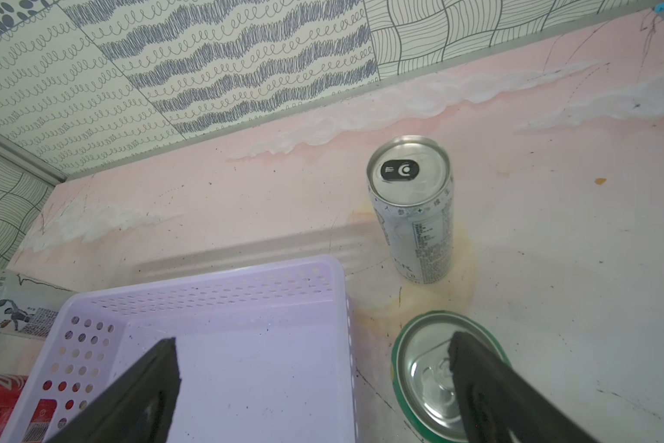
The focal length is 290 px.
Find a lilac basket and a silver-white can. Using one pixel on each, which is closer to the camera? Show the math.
Lilac basket: at (256, 323), depth ~ 32.8 cm
Silver-white can: at (409, 167), depth ~ 19.4 cm
Depths: 19.4 < 32.8
Answer: silver-white can
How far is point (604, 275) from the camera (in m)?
0.243
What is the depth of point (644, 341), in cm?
21.5
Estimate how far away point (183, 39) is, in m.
0.454
